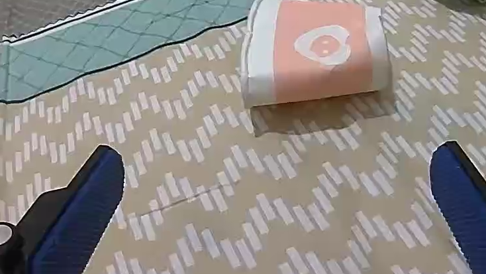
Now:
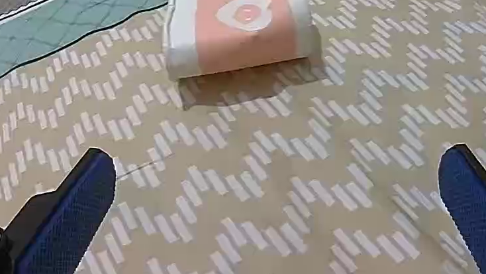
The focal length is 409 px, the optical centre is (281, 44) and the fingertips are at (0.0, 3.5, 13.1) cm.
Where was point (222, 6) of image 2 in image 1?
[300, 35]
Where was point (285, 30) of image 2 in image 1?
[362, 66]
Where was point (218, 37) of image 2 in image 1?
[296, 69]
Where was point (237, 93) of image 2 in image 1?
[308, 122]
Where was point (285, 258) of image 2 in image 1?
out of view
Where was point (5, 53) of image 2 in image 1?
[71, 59]
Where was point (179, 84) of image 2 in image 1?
[253, 110]
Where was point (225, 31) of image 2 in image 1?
[303, 63]
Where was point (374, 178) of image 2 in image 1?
[434, 217]
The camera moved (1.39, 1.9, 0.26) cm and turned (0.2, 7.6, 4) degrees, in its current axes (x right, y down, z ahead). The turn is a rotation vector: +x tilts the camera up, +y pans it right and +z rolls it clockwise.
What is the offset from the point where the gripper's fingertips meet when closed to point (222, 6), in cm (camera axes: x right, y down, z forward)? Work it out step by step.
Match in image 1: (300, 35)
Lens distortion: small
Without the rotation = (300, 35) rotated by (-0.2, -7.6, -4) degrees = (245, 37)
Shift in y = 37 - 6 = 31 px
Pixels from centre = 37 - 44 = -7 px
Depth = (focal length · move down - pixels from centre · move ahead) / shift = (409 · 1.9 - (-7) · 0.26) / 31 = (777.1 - (-1.82)) / 31 = 778.92 / 31 = 25.1 cm
Right of the camera = (x - centre x) · depth / focal length = (222 - 281) · 25.1 / 409 = -3.6 cm
Down from the camera = (y - centre y) · depth / focal length = (6 - 44) · 25.1 / 409 = -2.3 cm
Offset = (right, down, depth) - fingertips = (-3.6, -2.3, 25.1) - (0.0, 3.5, 13.1) = (-3.6, -5.8, 12.0) cm
Would closing now pinch that exact spot? no
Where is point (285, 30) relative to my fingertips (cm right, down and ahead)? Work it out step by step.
Match in image 1: (362, 66)
Lens distortion: small
Without the rotation = (362, 66) rotated by (-0.2, -7.6, -4) degrees = (308, 63)
Shift in y = 63 - 30 = 33 px
Pixels from centre = 63 - 44 = 19 px
Depth = (focal length · move down - pixels from centre · move ahead) / shift = (409 · 1.9 - 19 · 0.26) / 33 = (777.1 - 4.94) / 33 = 772.16 / 33 = 23.4 cm
Right of the camera = (x - centre x) · depth / focal length = (285 - 281) · 23.4 / 409 = 0.2 cm
Down from the camera = (y - centre y) · depth / focal length = (30 - 44) · 23.4 / 409 = -0.8 cm
Offset = (right, down, depth) - fingertips = (0.2, -0.8, 23.4) - (0.0, 3.5, 13.1) = (0.2, -4.3, 10.3) cm
Would closing now pinch that exact spot? no
